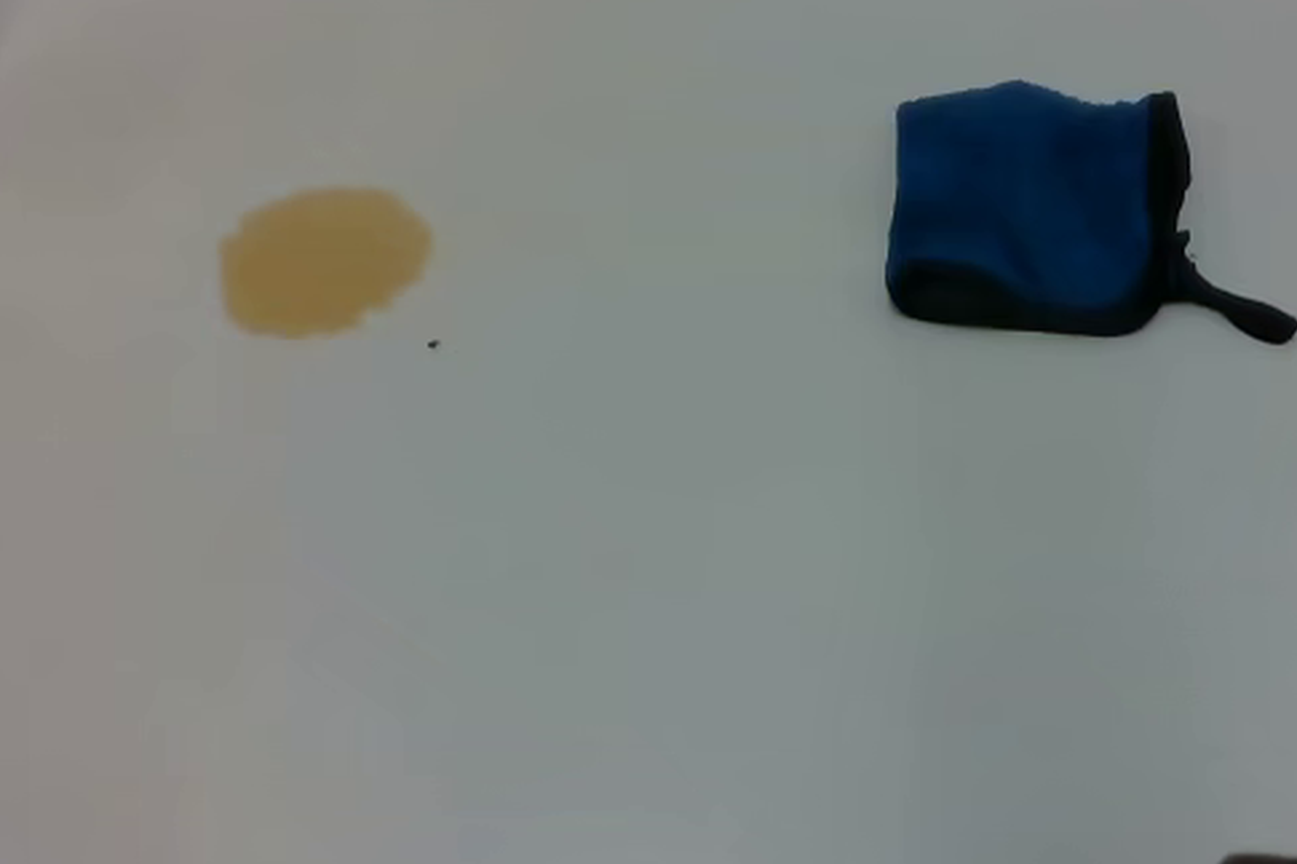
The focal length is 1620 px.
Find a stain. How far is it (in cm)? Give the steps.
Pixel: (322, 258)
Edges: (224, 271), (429, 252)
Size in the image = √((429 − 224)² + (271 − 252)²) = 206 px
Actual size ≈ 7.6 cm
Distance from the camera = focal length × actual size ÷ size in the image = 1620 × 7.6 ÷ 206 = 59.8 cm
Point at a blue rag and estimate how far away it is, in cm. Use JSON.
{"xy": [1041, 196], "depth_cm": 61.5}
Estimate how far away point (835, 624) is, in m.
0.539
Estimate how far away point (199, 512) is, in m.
0.563
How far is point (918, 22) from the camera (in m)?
0.684
